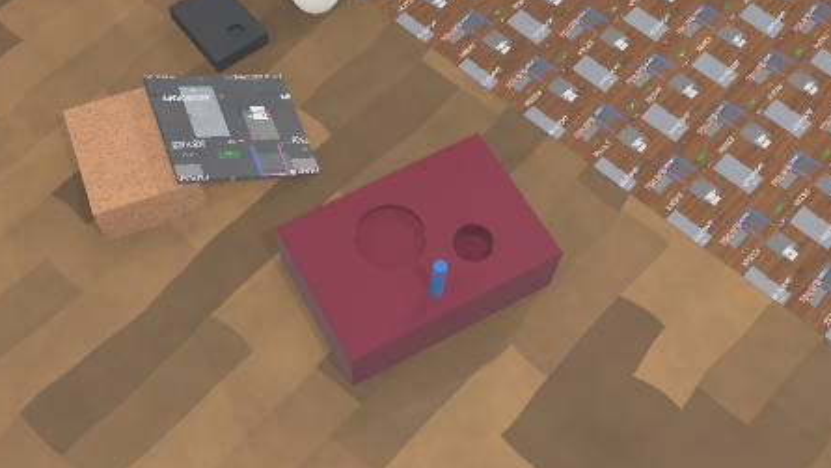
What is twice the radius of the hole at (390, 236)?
5.4 centimeters
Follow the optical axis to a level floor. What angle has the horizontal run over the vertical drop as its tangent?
28°
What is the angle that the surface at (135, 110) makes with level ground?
0°
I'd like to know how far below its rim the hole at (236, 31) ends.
0.6 centimeters
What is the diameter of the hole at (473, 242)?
3.1 centimeters
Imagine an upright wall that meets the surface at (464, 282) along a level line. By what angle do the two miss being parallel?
90°
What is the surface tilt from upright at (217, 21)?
89°
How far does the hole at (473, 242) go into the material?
1.7 centimeters
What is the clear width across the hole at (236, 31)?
1.6 centimeters
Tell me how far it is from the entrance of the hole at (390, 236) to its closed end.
0.7 centimeters
